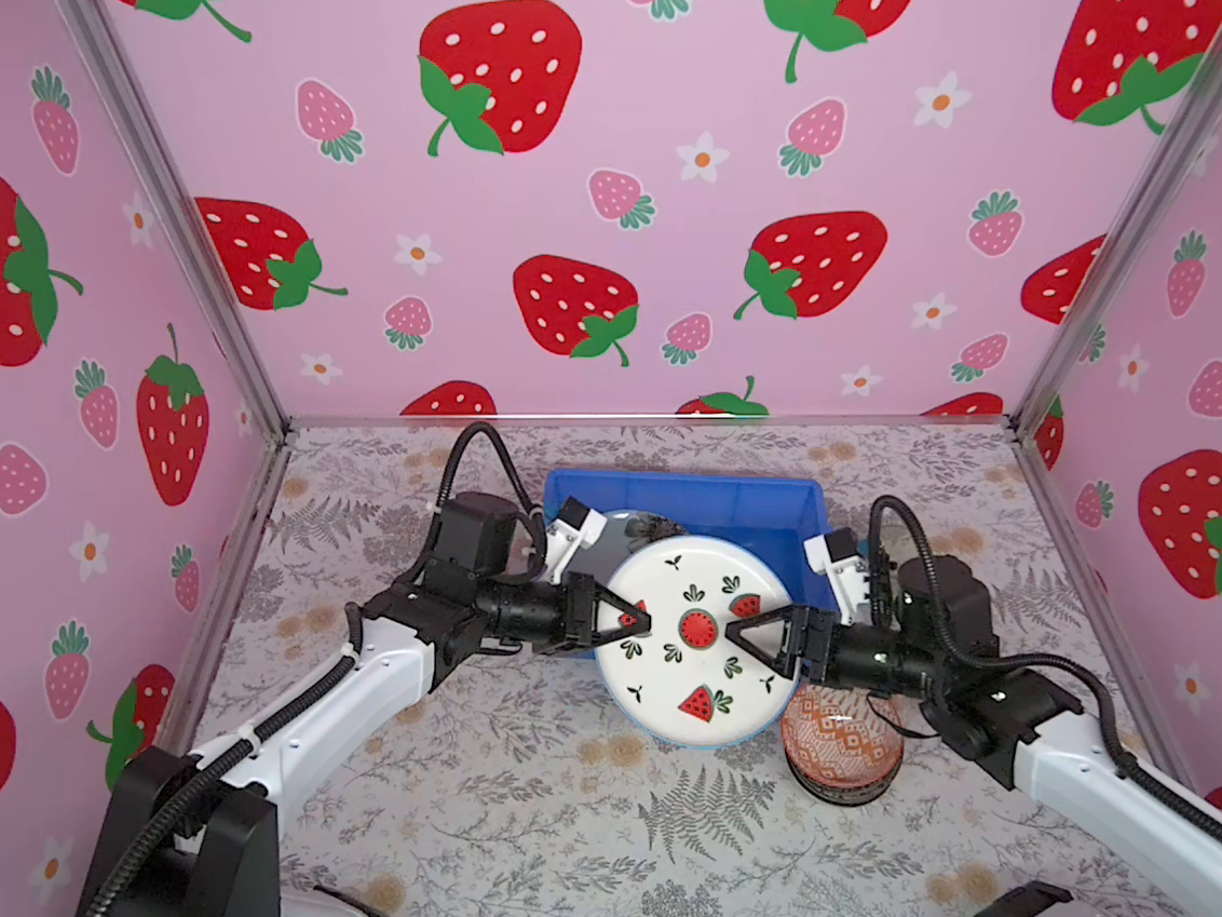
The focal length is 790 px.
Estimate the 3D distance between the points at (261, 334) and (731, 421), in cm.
71.7
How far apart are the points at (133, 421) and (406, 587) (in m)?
0.505
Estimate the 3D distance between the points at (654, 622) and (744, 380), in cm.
57.3
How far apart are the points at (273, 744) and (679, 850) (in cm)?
51.1
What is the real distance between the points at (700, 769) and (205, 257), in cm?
88.9
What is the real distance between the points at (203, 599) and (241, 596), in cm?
7.1
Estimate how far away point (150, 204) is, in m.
0.947
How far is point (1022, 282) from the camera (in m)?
1.094
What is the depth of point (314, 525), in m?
1.117
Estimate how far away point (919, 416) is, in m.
1.286
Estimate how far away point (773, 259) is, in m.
1.069
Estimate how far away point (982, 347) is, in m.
1.183
